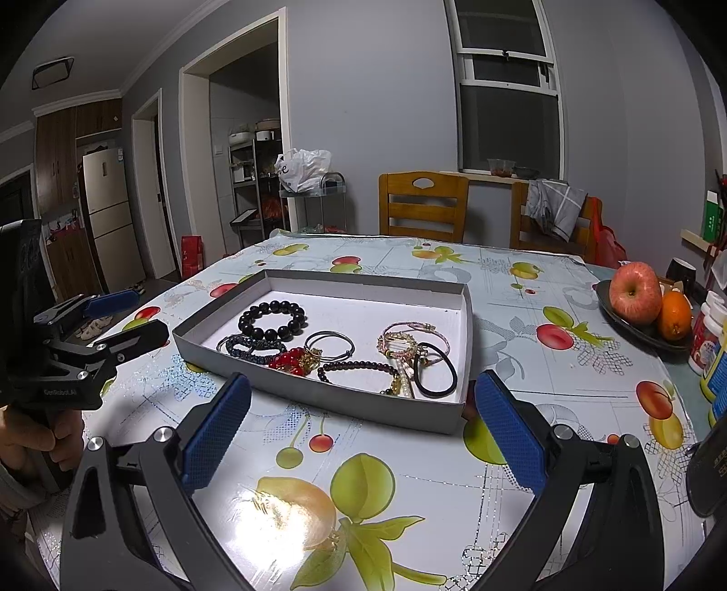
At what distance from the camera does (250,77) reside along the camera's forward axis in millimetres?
2056

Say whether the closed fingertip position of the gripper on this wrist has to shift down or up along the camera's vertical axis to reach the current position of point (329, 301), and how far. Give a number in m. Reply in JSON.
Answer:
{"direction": "up", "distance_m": 0.032}

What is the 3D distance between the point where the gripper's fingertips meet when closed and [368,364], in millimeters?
127

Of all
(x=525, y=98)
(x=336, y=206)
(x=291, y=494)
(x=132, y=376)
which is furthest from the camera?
(x=336, y=206)

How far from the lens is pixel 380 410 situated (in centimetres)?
18.7

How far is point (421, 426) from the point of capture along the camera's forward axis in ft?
0.602

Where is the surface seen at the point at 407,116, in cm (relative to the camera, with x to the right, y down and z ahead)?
(22.4, -85.9, 110.9)

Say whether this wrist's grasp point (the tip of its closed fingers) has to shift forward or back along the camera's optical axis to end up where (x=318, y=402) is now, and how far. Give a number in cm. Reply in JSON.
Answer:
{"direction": "forward", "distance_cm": 7.6}

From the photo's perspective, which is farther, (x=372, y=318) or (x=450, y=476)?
(x=372, y=318)

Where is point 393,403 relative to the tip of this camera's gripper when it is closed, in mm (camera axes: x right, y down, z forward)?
(21, 34, 49)

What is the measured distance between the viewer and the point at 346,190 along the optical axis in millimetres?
1401

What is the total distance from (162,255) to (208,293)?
10.580ft

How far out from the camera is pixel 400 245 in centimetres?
59.9

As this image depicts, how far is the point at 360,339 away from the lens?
297 mm

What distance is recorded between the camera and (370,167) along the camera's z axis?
1297mm

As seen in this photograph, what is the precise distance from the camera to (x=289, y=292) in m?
0.408

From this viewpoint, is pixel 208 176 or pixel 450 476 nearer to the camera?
pixel 450 476

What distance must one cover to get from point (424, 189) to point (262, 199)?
177.8 cm

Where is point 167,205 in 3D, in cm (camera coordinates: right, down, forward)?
(-185.5, -89.5, 211.4)

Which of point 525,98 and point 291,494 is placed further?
point 525,98

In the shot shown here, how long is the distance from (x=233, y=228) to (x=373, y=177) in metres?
1.753

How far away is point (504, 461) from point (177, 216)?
2771 mm

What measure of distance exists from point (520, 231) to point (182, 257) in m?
2.453

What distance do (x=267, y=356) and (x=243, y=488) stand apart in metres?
0.141

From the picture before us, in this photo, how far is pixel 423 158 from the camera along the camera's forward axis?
3.870 feet

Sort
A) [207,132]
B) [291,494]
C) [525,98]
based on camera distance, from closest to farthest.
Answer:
[291,494], [525,98], [207,132]

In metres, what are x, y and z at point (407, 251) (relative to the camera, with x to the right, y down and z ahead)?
(0.095, -0.095, 0.557)
